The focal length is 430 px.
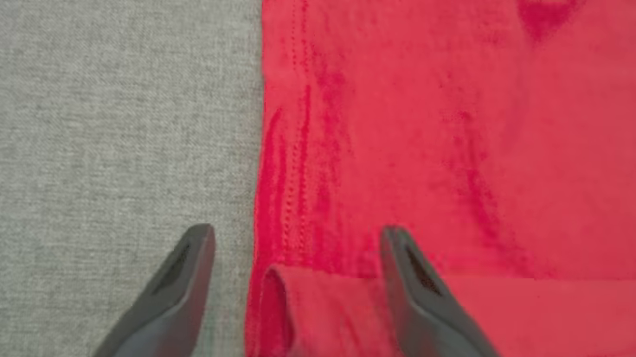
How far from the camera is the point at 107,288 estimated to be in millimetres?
110

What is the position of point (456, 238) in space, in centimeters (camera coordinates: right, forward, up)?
(4.5, 14.1, -2.0)

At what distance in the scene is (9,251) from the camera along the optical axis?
10.8 cm

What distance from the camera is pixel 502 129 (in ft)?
0.527

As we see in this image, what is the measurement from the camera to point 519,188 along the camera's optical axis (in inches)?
6.03

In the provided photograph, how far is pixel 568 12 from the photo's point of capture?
0.643ft

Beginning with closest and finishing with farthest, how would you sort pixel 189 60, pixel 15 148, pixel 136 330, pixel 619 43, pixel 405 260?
pixel 136 330
pixel 405 260
pixel 15 148
pixel 189 60
pixel 619 43

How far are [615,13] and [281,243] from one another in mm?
191

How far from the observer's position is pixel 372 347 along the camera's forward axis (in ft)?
0.336

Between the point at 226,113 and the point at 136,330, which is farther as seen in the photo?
the point at 226,113

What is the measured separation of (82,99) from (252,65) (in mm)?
57

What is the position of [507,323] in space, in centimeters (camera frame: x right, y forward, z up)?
(5.5, 12.3, -4.2)

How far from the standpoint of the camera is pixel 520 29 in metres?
0.182

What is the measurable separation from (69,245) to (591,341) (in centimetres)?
15.4

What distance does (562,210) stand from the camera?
0.506ft

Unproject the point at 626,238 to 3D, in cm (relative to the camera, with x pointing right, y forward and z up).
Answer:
(11.0, 15.6, -2.2)

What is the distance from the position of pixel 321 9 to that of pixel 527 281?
11.9 centimetres

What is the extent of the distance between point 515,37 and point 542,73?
0.018 meters

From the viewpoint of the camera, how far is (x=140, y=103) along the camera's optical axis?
134 millimetres

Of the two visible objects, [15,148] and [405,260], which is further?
[15,148]

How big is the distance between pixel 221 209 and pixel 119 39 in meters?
0.070

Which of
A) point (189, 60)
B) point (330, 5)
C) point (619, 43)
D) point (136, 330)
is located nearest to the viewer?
point (136, 330)
